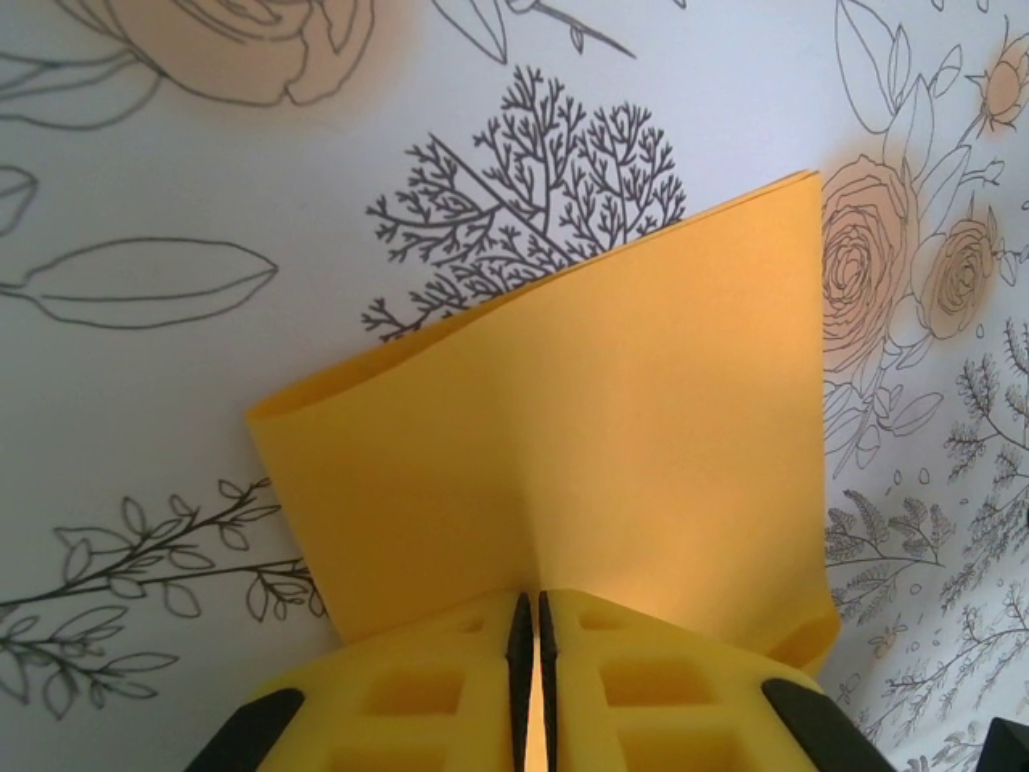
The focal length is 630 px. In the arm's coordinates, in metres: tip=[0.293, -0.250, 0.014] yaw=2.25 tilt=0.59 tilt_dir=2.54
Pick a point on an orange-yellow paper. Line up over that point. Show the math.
Orange-yellow paper: at (602, 433)
Spot straight below the gripper: (529, 613)
Gap right in the image ≈ 0.011 m
Gap up in the image ≈ 0.027 m
Image right, in the arm's axes = (cos(yaw), sin(yaw)) = (cos(2.25), sin(2.25)) = (-0.628, 0.778)
Image up, in the arm's axes = (-sin(yaw), cos(yaw)) = (-0.778, -0.628)
Move = gap right · image right + gap up · image up = 0.011 · (-0.628, 0.778) + 0.027 · (-0.778, -0.628) = (-0.028, -0.008) m
New position = tip + move = (0.293, -0.250) + (-0.028, -0.008) = (0.265, -0.258) m
Distance to move = √((-0.028)² + (-0.008)²) = 0.029 m
Already lined up (within 0.02 m)? 0.029 ≥ 0.02, so no
